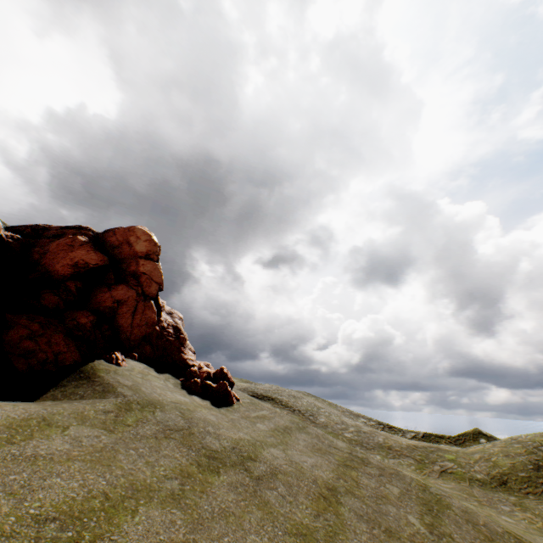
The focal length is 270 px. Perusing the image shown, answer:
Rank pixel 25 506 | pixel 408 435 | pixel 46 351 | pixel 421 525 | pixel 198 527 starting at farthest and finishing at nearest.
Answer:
pixel 408 435
pixel 46 351
pixel 421 525
pixel 198 527
pixel 25 506

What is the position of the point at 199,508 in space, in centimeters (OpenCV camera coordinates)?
(-172, 568, 650)

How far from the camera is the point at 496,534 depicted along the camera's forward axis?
10.1 meters

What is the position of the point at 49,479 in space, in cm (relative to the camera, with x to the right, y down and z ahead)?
(-445, 418, 545)

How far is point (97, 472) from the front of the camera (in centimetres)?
621

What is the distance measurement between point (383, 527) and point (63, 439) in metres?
9.79

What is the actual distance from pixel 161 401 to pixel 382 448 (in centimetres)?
2575

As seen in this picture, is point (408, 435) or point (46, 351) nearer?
point (46, 351)

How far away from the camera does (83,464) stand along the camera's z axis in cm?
623

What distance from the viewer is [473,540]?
30.6ft

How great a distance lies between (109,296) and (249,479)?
11.6m

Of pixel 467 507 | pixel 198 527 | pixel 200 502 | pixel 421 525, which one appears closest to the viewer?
pixel 198 527

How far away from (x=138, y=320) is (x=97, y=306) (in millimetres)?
2323

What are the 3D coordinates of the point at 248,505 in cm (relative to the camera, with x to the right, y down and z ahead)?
(-63, 633, 735)

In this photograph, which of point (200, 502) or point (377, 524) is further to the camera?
point (377, 524)

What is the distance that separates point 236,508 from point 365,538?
404cm

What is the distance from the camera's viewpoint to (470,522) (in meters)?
10.3

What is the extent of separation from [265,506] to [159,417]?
178 inches

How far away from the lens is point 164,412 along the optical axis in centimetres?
1001

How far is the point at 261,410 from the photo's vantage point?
15.3 m

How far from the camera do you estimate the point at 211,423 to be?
10.7 metres

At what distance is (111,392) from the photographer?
10.1m

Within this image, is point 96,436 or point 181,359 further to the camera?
point 181,359
